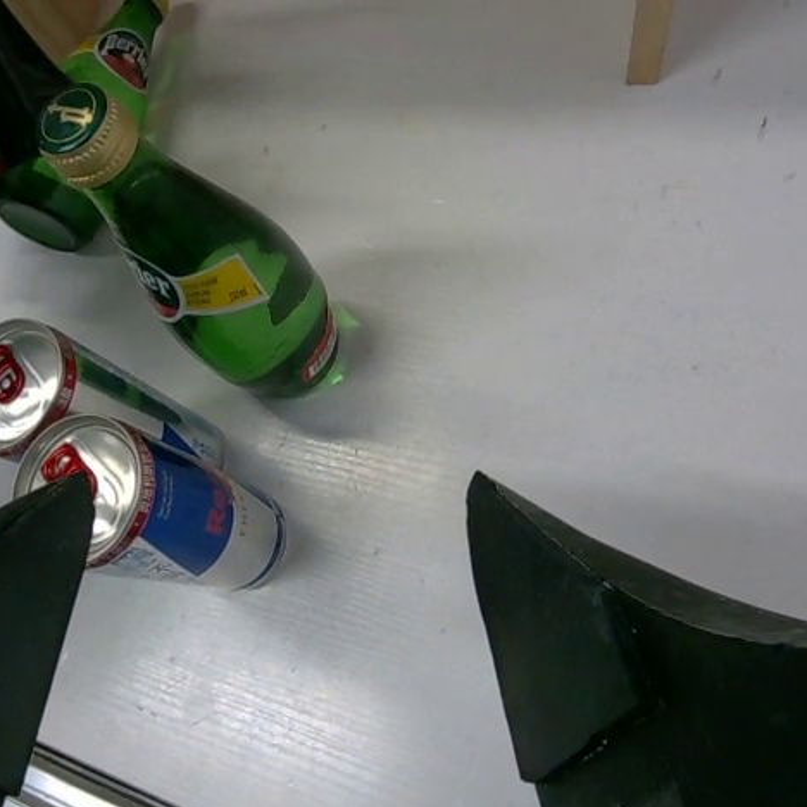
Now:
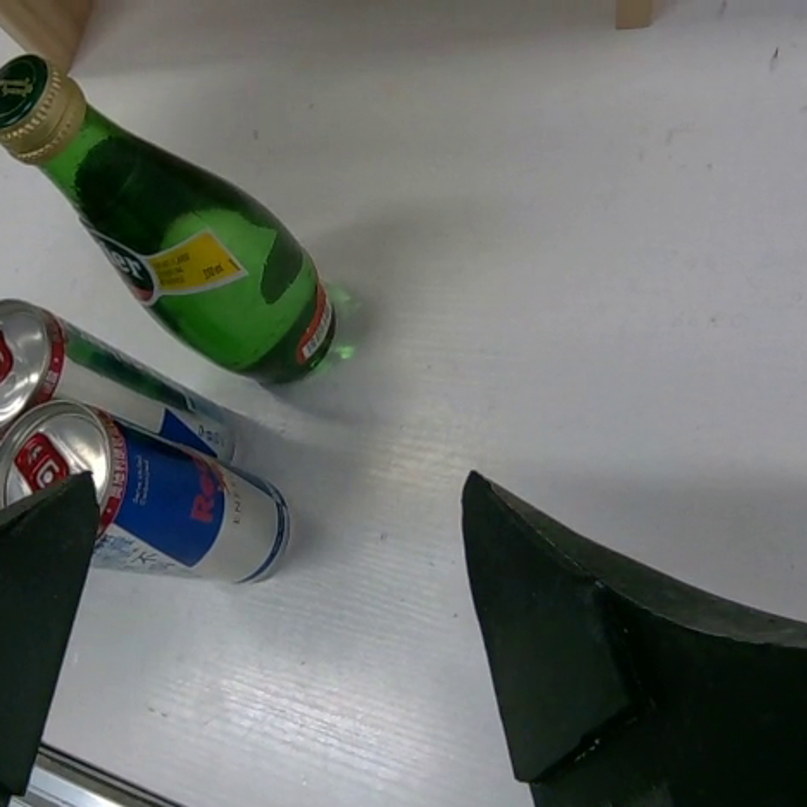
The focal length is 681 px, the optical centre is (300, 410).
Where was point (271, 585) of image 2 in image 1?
[265, 593]
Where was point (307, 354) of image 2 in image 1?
[313, 373]
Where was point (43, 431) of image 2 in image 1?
[70, 443]
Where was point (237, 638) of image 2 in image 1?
[229, 643]
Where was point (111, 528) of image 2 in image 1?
[136, 541]
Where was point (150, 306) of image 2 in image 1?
[172, 322]
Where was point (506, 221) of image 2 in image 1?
[507, 258]
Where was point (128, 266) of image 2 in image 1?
[157, 285]
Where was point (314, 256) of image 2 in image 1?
[325, 280]
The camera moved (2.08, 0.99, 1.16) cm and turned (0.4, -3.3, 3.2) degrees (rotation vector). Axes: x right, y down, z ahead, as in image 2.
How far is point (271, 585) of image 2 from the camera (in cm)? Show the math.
In image 1: (265, 593)
Lens distortion: small
Without the rotation = (265, 593) rotated by (-0.4, 3.3, -3.2) degrees = (315, 599)
Parallax in x = 315 - 271 = 44 px
Pixels from centre = 315 - 300 = 15 px
Depth = (focal length · move right - pixels from centre · move ahead) / parallax = (681 · 2.08 - 15 · 1.16) / 44 = (1416.48 - 17.4) / 44 = 1399.08 / 44 = 31.8 cm
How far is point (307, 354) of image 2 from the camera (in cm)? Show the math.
In image 1: (313, 373)
Lens distortion: small
Without the rotation = (313, 373) rotated by (-0.4, 3.3, -3.2) degrees = (350, 376)
Parallax in x = 350 - 307 = 43 px
Pixels from centre = 350 - 300 = 50 px
Depth = (focal length · move right - pixels from centre · move ahead) / parallax = (681 · 2.08 - 50 · 1.16) / 43 = (1416.48 - 58) / 43 = 1358.48 / 43 = 31.6 cm
